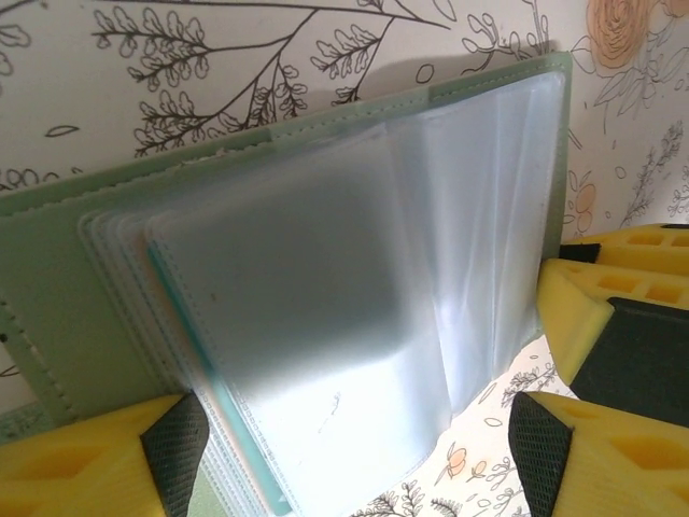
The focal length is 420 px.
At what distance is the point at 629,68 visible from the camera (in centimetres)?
15.4

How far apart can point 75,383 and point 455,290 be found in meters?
0.10

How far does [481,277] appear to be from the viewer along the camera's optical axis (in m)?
0.13

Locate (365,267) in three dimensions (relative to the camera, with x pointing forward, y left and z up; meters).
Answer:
(0.106, -0.004, -0.002)

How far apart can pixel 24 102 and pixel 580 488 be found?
4.36 inches

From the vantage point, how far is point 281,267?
0.09 meters

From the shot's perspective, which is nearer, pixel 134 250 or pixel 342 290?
pixel 134 250

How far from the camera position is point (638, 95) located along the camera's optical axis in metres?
0.16

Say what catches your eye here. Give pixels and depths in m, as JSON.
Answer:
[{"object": "card holder", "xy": [54, 280], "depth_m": 0.076}]

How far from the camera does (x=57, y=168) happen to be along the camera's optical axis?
0.241ft

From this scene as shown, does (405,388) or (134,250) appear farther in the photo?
(405,388)

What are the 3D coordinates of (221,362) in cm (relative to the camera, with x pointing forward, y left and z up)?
(9.4, 2.8, -2.3)

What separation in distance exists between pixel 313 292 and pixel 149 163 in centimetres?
4.5

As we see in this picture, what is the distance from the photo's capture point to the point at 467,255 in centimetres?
12.7

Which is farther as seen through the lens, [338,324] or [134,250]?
[338,324]

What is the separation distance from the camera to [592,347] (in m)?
0.12

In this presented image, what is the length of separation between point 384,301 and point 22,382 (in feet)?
0.26

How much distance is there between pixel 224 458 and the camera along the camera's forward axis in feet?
0.34
